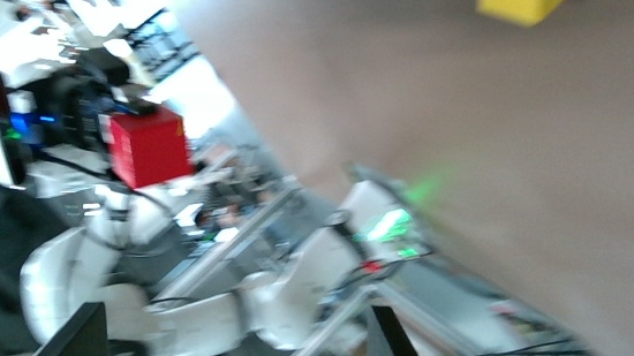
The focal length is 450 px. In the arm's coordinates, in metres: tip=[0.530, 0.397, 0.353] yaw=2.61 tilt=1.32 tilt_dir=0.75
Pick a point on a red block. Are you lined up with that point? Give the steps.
Red block: at (149, 154)
Where the gripper would land if lowered straight down: above the image
Gap right in the image ≈ -0.139 m
Gap up in the image ≈ -0.176 m
Image right, in the arm's axes = (cos(yaw), sin(yaw)) = (cos(2.61), sin(2.61)) = (-0.862, 0.507)
Image up, in the arm's axes = (-sin(yaw), cos(yaw)) = (-0.507, -0.862)
Move = gap right · image right + gap up · image up = -0.139 · (-0.862, 0.507) + (-0.176) · (-0.507, -0.862) = (0.209, 0.081) m
New position = tip + move = (0.530, 0.397) + (0.209, 0.081) = (0.739, 0.478) m
Length of the move = √(0.209² + 0.081²) = 0.224 m
Lined up (within 0.02 m)? 0.224 ≥ 0.02, so no
